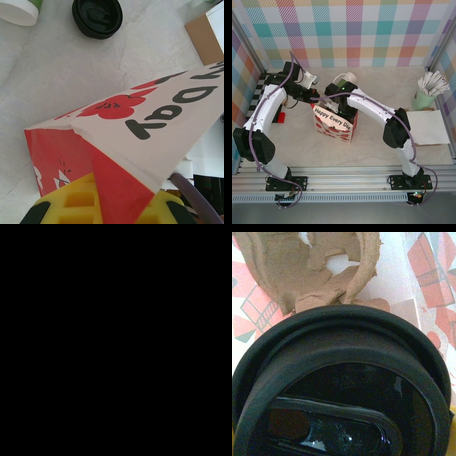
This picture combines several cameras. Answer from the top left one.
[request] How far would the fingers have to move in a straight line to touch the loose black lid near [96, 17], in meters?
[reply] 0.315
